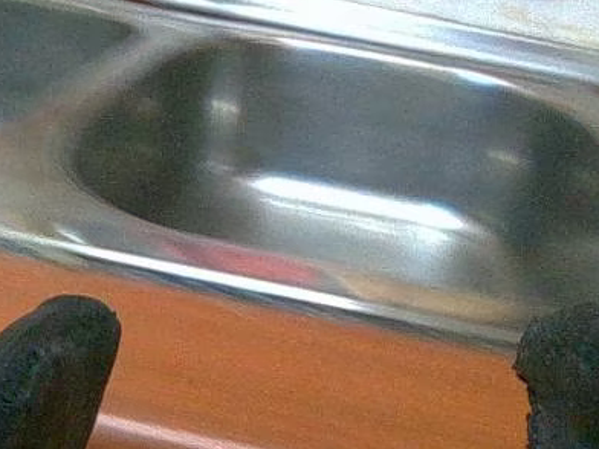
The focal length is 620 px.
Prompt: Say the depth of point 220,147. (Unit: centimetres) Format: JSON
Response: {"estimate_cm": 57.2}

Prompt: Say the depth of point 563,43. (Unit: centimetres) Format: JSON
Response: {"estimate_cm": 63.1}

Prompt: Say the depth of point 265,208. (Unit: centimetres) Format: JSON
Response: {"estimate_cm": 58.4}

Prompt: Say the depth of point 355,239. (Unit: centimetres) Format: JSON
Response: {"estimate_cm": 57.8}

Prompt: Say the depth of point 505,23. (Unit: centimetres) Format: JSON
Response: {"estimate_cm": 63.0}

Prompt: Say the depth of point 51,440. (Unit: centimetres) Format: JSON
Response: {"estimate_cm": 7.2}

